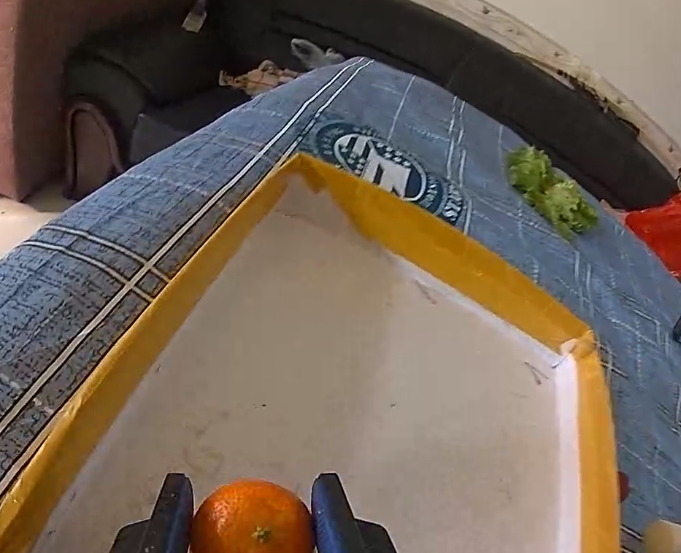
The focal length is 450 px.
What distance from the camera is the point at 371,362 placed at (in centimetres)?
21.9

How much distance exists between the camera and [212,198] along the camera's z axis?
25.2cm

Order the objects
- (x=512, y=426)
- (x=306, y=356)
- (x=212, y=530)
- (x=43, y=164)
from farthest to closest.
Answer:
(x=43, y=164) > (x=512, y=426) > (x=306, y=356) > (x=212, y=530)

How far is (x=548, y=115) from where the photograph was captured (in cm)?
135.7

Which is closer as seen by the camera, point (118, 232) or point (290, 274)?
point (118, 232)

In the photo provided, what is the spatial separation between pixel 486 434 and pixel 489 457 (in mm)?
13

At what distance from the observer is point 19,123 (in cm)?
96.8

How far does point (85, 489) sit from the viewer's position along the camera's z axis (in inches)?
4.58

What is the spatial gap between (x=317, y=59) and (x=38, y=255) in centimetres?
129.7

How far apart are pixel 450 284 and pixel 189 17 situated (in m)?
1.442

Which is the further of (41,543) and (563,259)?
(563,259)

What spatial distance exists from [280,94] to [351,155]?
0.348 feet

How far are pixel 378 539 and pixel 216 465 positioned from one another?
0.086 meters

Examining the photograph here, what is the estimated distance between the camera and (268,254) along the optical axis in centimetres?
23.5

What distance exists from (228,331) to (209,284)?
24 millimetres

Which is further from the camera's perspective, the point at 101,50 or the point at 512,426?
the point at 101,50

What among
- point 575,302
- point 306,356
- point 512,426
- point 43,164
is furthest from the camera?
point 43,164

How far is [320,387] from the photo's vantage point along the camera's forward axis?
0.639ft

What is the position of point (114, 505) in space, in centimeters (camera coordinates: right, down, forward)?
(-7.3, 7.4, 11.9)

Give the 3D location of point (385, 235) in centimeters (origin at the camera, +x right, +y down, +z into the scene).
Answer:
(2.8, -2.6, 27.9)

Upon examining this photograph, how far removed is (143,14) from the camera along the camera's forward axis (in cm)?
112.9

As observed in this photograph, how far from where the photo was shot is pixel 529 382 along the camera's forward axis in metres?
0.266

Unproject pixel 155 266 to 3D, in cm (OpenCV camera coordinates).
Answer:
(-8.7, -0.7, 20.2)
